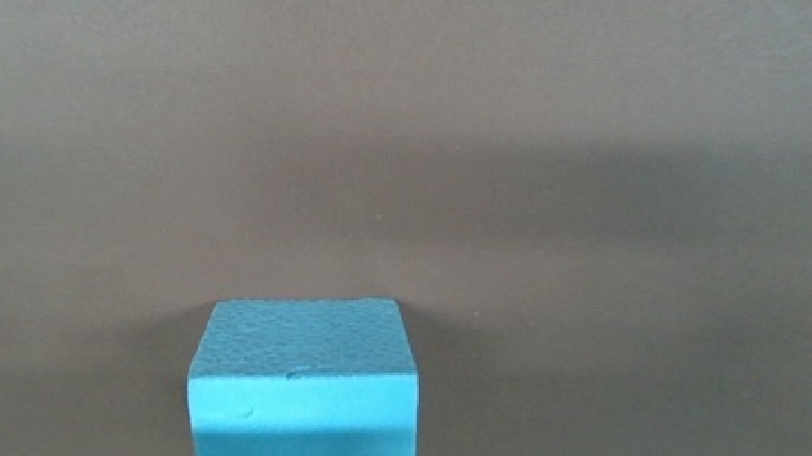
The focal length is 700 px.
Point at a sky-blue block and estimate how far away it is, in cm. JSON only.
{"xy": [302, 385], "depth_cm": 17.7}
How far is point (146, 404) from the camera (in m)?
0.237
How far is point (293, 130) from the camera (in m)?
0.213
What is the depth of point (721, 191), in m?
0.220
